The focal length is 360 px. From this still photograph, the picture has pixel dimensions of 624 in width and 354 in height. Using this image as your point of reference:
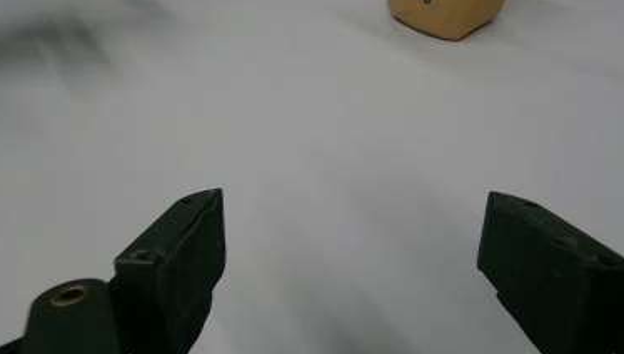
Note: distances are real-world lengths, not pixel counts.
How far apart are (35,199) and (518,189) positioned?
26.2cm

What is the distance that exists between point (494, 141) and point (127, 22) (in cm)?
34.7

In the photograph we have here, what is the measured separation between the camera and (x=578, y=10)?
0.268 metres

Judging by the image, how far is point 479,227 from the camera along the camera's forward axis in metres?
0.160

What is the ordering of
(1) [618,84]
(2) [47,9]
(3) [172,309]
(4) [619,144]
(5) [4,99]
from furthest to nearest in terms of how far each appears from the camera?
(2) [47,9], (5) [4,99], (1) [618,84], (4) [619,144], (3) [172,309]

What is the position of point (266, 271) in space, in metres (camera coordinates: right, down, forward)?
(-0.020, 0.042, 0.161)

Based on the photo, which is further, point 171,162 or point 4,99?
point 4,99

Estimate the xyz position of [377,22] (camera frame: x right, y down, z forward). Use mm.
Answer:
(53, -124, 292)

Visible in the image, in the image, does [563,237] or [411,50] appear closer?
[563,237]

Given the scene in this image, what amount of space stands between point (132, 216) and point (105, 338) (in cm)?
15.6

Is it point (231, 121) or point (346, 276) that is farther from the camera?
point (231, 121)

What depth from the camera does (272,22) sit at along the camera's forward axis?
0.316 metres

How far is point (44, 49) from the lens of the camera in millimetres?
340

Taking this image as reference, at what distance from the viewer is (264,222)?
178mm

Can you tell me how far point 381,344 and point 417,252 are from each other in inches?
1.67

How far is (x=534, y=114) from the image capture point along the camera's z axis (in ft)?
0.664

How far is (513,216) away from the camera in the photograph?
85 millimetres

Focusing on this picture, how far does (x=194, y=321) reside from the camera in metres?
0.075

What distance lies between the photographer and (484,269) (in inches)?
3.96

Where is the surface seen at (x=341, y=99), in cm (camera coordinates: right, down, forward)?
(1.9, -5.0, 23.4)

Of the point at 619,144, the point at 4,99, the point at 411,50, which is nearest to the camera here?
the point at 619,144

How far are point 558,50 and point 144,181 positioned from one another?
0.275 metres

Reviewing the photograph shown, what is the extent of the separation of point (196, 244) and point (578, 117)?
21.4 centimetres
